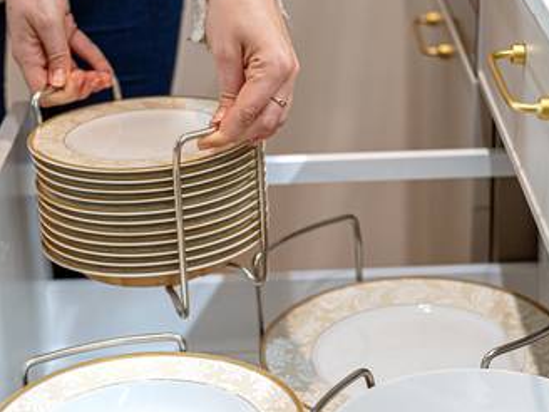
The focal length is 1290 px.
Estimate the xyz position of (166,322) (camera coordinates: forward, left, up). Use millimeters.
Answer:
(1266, 106, -114)

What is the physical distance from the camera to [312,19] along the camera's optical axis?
6.92ft

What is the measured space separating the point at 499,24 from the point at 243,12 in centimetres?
33

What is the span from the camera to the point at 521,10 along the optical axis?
3.50ft

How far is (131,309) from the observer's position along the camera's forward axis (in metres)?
1.25

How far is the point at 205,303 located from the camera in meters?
1.25

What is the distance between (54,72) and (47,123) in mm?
48

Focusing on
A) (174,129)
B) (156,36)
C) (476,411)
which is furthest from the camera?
(156,36)

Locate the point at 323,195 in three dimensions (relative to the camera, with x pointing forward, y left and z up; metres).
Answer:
(2.25, -0.09, 0.02)

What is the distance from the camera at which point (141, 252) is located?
102 centimetres

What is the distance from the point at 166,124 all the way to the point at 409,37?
3.41 feet

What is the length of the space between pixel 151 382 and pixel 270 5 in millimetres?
308

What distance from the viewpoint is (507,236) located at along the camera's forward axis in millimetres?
1391

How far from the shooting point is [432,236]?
2187 millimetres

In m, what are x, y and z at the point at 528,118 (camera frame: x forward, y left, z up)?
(1.05, -0.21, 0.07)

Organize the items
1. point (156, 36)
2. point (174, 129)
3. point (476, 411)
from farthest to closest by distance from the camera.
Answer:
point (156, 36) → point (174, 129) → point (476, 411)

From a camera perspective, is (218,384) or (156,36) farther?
(156,36)

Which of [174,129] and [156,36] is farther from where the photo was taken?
[156,36]

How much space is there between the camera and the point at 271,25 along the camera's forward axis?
988mm

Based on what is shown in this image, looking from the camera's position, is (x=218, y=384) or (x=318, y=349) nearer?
(x=218, y=384)

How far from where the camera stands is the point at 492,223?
1414mm

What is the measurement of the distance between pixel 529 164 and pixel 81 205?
365mm

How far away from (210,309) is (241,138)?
1.02 ft
